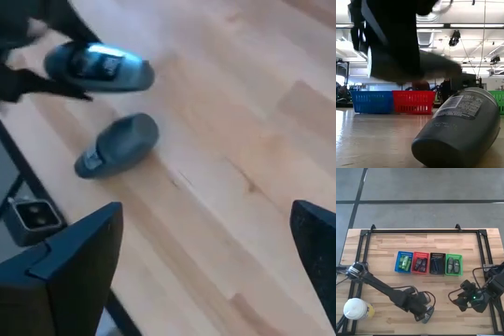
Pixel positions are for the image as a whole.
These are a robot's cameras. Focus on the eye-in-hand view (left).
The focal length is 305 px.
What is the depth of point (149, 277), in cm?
30.0
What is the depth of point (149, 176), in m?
0.31
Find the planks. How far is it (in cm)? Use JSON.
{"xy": [201, 154], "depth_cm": 28.3}
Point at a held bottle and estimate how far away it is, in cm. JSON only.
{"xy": [98, 67], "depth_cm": 25.1}
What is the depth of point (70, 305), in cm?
6.7
